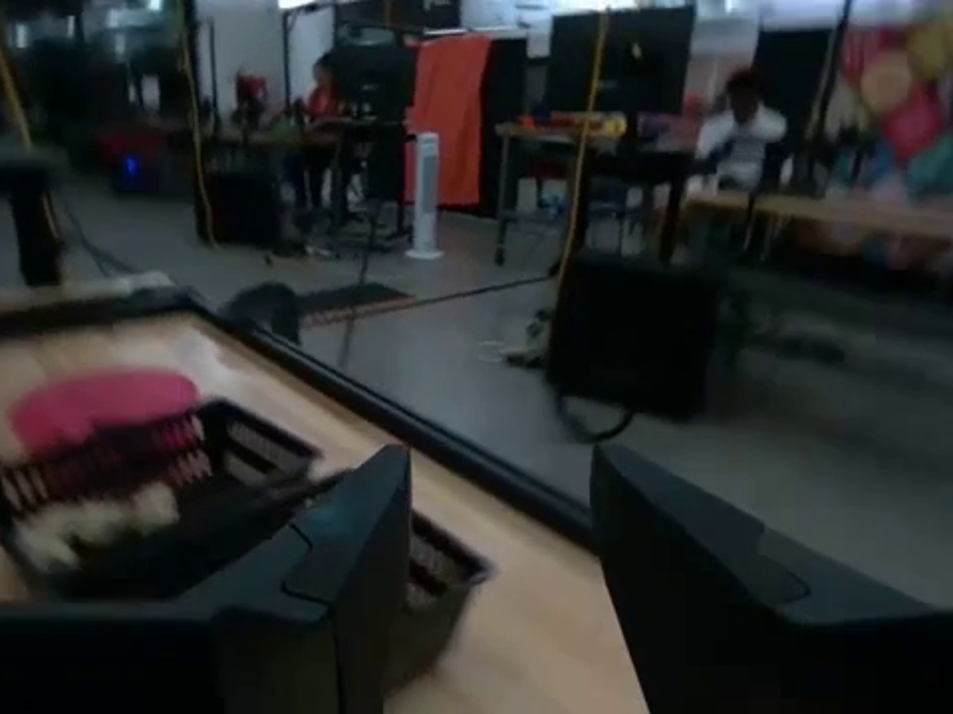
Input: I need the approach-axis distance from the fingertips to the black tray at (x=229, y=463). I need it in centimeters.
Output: 28.0 centimeters
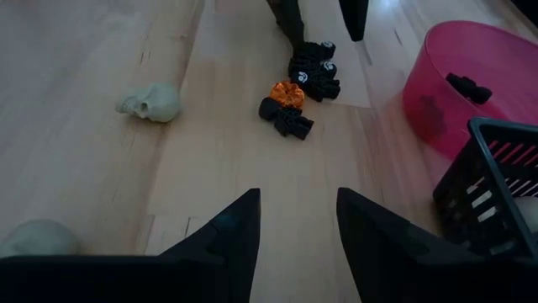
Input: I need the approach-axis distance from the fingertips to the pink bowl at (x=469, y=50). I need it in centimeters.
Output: 13.5 centimeters
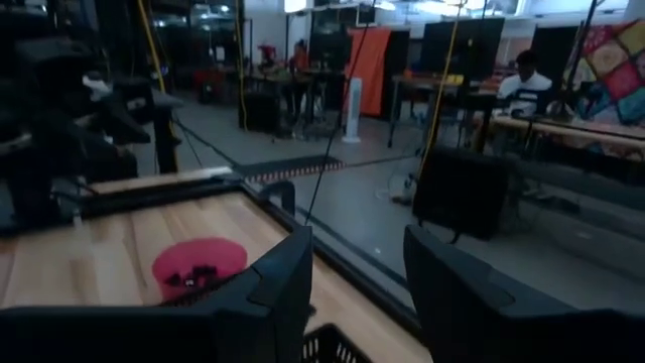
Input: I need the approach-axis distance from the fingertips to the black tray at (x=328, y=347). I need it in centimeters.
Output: 15.6 centimeters
